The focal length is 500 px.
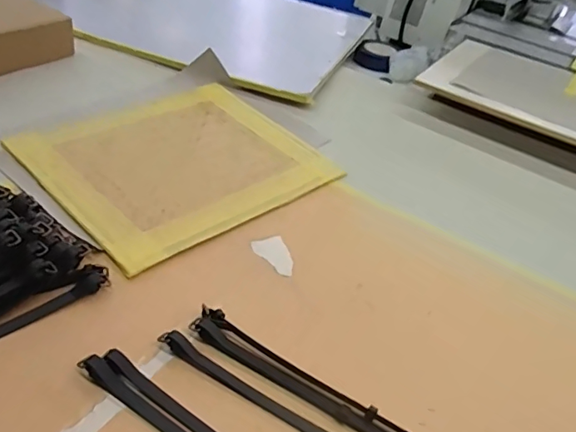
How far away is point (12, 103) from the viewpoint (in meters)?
0.94

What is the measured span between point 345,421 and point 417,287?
0.846 ft

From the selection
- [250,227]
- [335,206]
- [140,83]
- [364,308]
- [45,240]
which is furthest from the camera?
[140,83]

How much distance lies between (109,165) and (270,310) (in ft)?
1.33

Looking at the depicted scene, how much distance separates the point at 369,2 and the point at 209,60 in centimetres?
83.1

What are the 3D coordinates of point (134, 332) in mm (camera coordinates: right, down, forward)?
(-184, 139, 573)

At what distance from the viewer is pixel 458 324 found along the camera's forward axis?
2.220 feet

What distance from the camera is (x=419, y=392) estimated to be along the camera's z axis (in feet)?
1.96

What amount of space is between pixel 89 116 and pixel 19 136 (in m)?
0.15

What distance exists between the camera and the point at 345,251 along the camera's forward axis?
30.32 inches

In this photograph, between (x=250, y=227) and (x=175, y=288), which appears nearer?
(x=175, y=288)

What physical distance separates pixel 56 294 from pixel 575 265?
0.94 m

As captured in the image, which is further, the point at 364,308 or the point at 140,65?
the point at 140,65

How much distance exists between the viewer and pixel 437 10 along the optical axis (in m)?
1.58

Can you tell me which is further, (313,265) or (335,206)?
(335,206)

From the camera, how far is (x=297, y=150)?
98.3cm

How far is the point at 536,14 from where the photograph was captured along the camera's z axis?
1693 millimetres

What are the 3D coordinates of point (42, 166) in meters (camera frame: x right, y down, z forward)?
(-0.403, -0.079, 0.803)

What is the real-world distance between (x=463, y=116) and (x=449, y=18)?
0.43 metres

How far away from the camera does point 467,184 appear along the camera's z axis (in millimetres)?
1140

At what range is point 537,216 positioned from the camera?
1.08m

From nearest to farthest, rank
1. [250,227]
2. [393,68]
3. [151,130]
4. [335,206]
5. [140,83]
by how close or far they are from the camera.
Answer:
1. [250,227]
2. [335,206]
3. [151,130]
4. [140,83]
5. [393,68]

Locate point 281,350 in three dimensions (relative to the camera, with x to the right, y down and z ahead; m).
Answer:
(-0.009, 0.166, 0.604)
